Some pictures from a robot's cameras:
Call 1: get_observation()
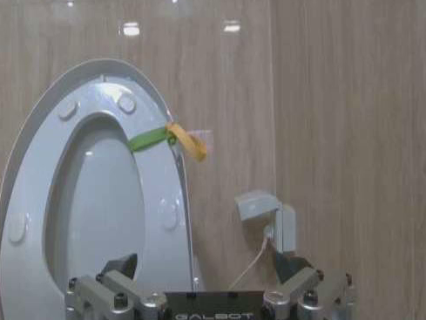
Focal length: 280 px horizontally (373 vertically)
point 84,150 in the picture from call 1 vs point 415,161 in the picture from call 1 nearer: point 415,161 in the picture from call 1
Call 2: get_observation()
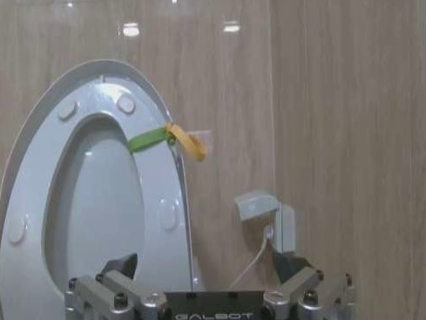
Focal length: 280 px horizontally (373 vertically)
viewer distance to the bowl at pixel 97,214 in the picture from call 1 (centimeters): 60.6
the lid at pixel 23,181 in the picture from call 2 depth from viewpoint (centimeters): 55.6
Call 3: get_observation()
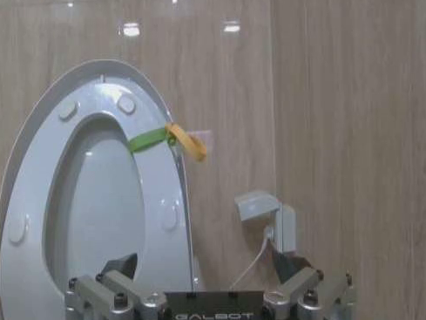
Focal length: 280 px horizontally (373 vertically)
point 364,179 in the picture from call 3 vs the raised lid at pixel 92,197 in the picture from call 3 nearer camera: point 364,179 in the picture from call 3
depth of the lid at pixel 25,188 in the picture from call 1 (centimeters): 55.1
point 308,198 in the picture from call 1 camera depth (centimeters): 69.8
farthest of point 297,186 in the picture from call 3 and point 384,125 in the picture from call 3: point 297,186 in the picture from call 3
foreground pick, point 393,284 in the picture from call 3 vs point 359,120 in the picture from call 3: point 393,284 in the picture from call 3
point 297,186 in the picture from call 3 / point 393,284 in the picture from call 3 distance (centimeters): 35.3
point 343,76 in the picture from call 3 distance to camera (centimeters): 53.7
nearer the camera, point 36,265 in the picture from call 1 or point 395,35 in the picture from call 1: point 395,35 in the picture from call 1
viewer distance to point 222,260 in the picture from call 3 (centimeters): 88.9
